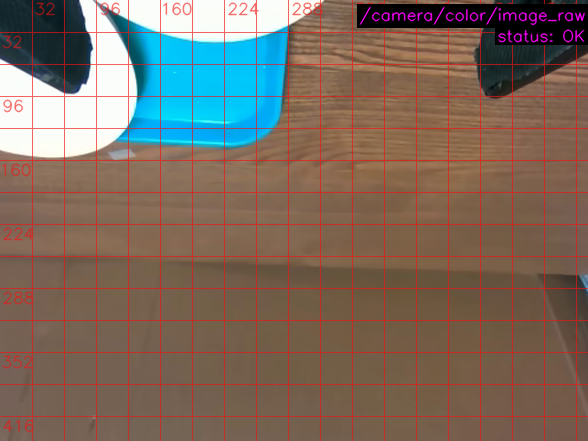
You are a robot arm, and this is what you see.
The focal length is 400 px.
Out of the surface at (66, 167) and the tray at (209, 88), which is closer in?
The tray at (209, 88)
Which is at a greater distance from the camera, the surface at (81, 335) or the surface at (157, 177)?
The surface at (81, 335)
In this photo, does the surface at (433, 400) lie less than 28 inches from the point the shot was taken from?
Yes
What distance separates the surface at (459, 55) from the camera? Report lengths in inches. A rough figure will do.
Approximately 11 inches
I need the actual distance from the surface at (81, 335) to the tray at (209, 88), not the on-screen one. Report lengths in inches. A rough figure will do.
Approximately 16 inches
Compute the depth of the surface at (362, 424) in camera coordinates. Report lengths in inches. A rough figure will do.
Approximately 21 inches
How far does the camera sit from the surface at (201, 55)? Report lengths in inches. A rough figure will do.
Approximately 11 inches
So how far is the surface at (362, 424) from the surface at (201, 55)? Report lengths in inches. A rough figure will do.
Approximately 19 inches
